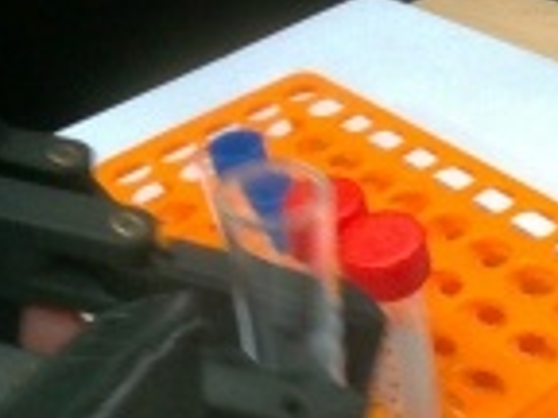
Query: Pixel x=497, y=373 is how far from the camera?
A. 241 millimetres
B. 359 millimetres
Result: A. 241 millimetres
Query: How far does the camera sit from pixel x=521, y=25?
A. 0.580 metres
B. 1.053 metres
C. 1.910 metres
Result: A. 0.580 metres
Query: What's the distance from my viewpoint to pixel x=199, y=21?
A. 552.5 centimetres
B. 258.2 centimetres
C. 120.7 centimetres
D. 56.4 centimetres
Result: C. 120.7 centimetres
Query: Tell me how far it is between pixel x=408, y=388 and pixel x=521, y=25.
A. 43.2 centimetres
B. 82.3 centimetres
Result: A. 43.2 centimetres
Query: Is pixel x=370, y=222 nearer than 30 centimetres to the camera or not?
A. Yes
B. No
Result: A. Yes
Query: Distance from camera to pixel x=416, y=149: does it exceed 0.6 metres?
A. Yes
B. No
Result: B. No
